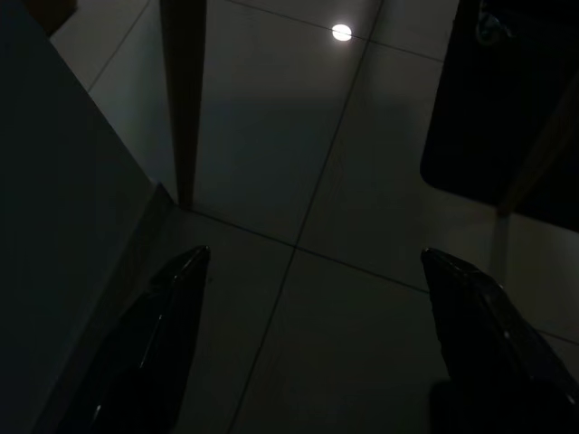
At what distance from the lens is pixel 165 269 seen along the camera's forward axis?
95mm

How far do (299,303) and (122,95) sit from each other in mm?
640

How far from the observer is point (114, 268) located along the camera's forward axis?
2.212ft

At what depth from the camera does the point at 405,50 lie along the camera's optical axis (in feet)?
3.083

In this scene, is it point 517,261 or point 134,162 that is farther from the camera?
point 517,261

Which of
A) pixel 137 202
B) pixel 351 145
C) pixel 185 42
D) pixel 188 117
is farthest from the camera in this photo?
pixel 351 145

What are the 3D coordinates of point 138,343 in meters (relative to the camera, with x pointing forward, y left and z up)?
(0.070, 0.029, -0.024)

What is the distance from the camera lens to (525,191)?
2.400 ft

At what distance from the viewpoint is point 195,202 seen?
816mm

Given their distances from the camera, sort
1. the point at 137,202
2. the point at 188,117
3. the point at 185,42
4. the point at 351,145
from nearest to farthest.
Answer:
the point at 185,42 < the point at 188,117 < the point at 137,202 < the point at 351,145

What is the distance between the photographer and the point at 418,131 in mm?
872

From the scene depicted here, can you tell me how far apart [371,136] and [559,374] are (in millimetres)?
843

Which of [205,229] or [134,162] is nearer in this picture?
[134,162]

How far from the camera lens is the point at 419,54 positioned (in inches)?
36.79

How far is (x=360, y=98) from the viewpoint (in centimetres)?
89.9

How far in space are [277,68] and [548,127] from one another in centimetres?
60.7

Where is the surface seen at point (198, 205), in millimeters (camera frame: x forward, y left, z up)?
(814, 209, 23)

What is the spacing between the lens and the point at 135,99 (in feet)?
2.860

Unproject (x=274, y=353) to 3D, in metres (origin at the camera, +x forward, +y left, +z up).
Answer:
(0.704, 0.036, -0.265)

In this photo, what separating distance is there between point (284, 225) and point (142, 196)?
29.1 centimetres

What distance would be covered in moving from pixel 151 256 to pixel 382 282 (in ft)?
1.583

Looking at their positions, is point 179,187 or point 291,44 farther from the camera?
point 291,44

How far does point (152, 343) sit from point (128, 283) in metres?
0.739
